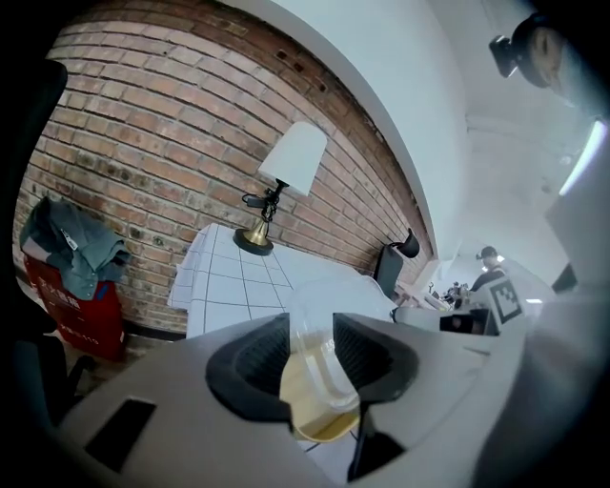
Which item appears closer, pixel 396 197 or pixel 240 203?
pixel 240 203

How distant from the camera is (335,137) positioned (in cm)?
50.6

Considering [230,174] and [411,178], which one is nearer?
[230,174]

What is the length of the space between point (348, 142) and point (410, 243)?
29.45 inches

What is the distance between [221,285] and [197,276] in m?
0.04

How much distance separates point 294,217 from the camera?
1.947 feet

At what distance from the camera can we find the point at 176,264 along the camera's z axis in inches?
17.07

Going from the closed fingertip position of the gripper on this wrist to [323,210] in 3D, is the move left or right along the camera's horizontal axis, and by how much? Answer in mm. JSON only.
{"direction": "right", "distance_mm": 69}

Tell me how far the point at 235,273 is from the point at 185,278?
0.31 metres

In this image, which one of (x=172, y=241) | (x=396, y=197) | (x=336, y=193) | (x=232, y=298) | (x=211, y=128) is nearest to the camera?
(x=232, y=298)

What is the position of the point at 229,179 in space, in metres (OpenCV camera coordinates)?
(-0.253, -0.209, 0.415)

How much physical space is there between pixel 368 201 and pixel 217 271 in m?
0.78

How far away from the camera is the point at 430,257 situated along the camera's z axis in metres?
2.10

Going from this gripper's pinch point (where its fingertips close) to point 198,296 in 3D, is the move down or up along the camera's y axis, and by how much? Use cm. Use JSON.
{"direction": "down", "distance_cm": 2.6}

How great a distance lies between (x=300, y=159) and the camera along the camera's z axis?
1.099 ft

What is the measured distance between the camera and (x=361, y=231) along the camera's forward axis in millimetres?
837

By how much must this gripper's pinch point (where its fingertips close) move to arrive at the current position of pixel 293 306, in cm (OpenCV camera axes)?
(-3.6, 7.6, 17.2)

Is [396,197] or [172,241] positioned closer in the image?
[172,241]

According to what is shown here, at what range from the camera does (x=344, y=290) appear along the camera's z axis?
50.1 cm

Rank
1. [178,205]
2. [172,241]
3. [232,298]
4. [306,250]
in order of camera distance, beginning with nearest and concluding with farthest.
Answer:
1. [232,298]
2. [178,205]
3. [172,241]
4. [306,250]

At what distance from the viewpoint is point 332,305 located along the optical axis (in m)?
0.36

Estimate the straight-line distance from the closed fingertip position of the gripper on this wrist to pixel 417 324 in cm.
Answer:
13.2

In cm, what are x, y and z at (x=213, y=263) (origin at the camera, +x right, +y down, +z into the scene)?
(-19.0, 4.0, 26.1)

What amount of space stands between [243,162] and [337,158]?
382mm

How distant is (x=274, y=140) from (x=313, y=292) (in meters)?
0.50

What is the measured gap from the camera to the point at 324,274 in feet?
1.80

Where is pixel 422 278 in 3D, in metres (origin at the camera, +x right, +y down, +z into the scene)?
(2.092, 0.636, 2.155)
